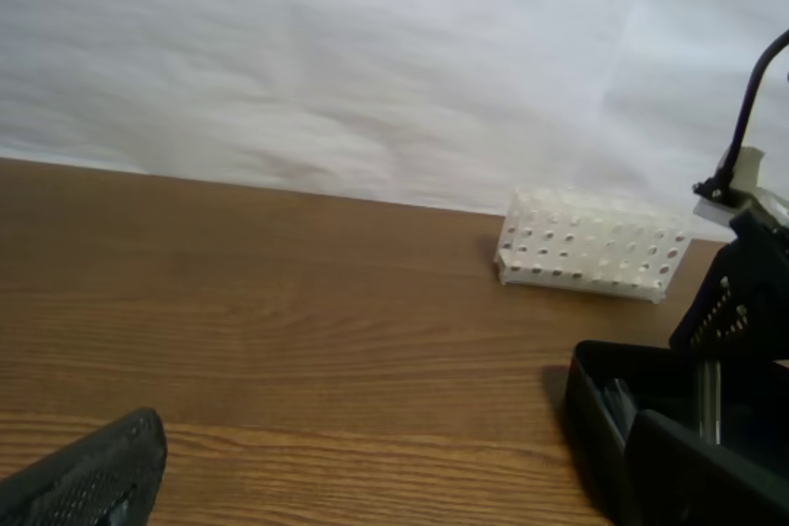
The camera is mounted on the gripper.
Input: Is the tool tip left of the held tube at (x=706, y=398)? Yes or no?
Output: Yes
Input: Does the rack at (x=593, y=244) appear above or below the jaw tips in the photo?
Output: In the photo, the rack at (x=593, y=244) is above the jaw tips.
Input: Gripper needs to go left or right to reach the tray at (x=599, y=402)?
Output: Right, that's it.
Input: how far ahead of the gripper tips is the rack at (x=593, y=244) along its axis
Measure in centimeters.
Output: That'd be 37.6 cm.
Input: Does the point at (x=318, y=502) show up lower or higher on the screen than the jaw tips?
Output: In the image, the point at (x=318, y=502) appears lower than the jaw tips.
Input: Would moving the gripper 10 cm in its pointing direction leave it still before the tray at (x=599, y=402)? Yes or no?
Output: Yes
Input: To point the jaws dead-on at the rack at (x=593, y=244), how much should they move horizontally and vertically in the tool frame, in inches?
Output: Move 7.1 in to the right and 4.8 in down.
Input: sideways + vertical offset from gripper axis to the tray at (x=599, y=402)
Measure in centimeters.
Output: To center the tray at (x=599, y=402) on the tool axis, the gripper moves 12.4 cm to the right and 14.3 cm down.
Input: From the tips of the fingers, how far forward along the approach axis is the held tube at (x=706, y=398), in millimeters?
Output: Approx. 183 mm.
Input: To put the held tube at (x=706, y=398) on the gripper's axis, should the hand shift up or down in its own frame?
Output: Move the gripper down.
